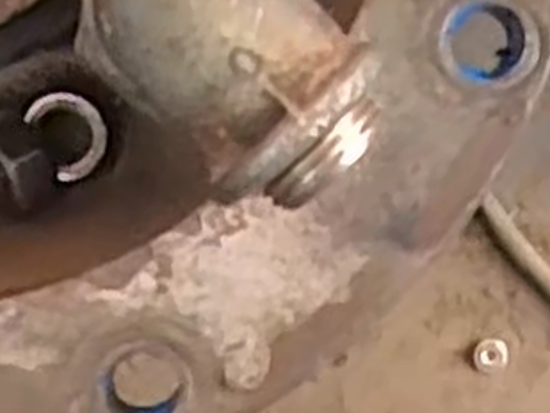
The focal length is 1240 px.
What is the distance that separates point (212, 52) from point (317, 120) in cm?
1.6

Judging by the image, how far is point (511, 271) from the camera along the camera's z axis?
489 mm

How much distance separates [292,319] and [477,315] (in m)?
0.281

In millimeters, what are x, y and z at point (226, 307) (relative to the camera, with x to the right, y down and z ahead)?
(-8, 18, 220)

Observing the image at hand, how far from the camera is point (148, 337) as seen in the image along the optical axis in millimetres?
220

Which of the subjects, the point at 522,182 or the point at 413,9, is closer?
the point at 413,9

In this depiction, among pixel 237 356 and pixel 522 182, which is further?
pixel 522 182

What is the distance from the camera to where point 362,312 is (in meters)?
0.219

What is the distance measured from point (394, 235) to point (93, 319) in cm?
5.5

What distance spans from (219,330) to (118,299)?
0.061 feet

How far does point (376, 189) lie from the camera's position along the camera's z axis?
0.217 m

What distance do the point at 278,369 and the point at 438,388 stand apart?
0.925ft

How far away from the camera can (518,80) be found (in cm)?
21.8

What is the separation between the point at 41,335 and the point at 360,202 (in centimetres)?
6.0

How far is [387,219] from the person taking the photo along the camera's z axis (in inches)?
8.60

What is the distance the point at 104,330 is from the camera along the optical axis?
219 mm

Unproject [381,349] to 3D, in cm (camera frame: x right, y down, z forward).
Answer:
(4.2, 5.7, 49.1)

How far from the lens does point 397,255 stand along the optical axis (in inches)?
8.62

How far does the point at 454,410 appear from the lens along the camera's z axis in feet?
1.616

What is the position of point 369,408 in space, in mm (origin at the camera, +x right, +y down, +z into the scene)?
(37, 80, 492)
